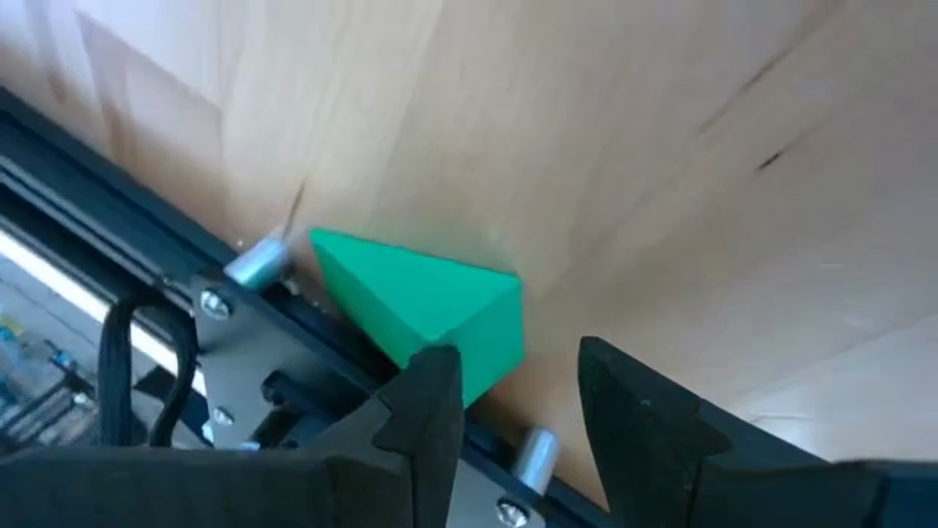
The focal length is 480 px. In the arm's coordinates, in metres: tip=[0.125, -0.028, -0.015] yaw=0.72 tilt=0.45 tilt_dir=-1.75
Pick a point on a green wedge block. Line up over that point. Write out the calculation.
Green wedge block: pixel (427, 307)
Spot straight below the gripper: (526, 328)
Offset right in the picture ≈ -0.020 m
Offset up in the picture ≈ 0.009 m
Picture right, in the arm's axes = (cos(yaw), sin(yaw)) = (cos(0.72), sin(0.72)) = (0.752, 0.659)
Picture up, in the arm's axes = (-sin(yaw), cos(yaw)) = (-0.659, 0.752)
Move = offset right · picture right + offset up · picture up = -0.020 · (0.752, 0.659) + 0.009 · (-0.659, 0.752) = (-0.021, -0.006) m
Goal = tip + move = (0.125, -0.028) + (-0.021, -0.006) = (0.104, -0.034) m
Distance to move = √((-0.021)² + (-0.006)²) = 0.022 m
Lined up to begin with (within 0.02 m)? 0.022 ≥ 0.02, so no
